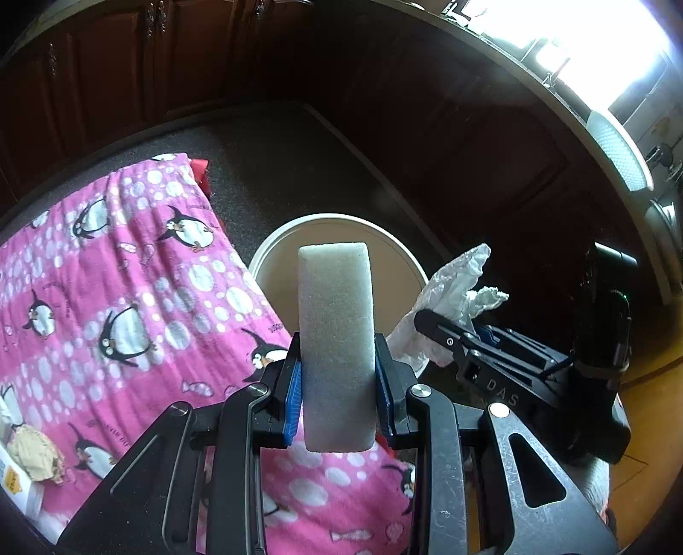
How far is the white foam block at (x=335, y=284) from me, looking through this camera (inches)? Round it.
The camera sees the white foam block at (x=335, y=284) at a depth of 4 in.
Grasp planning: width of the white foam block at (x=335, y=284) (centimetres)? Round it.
The width across the white foam block at (x=335, y=284) works out to 3 cm.
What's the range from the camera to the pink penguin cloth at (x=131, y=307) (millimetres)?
Looking through the camera, the pink penguin cloth at (x=131, y=307) is about 166 mm away.
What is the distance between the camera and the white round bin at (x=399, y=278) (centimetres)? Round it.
Seen from the camera, the white round bin at (x=399, y=278) lies at a depth of 43 cm.
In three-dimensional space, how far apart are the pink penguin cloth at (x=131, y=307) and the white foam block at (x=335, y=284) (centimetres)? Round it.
Measured in 3D, the distance from the pink penguin cloth at (x=131, y=307) to the white foam block at (x=335, y=284) is 18 cm.
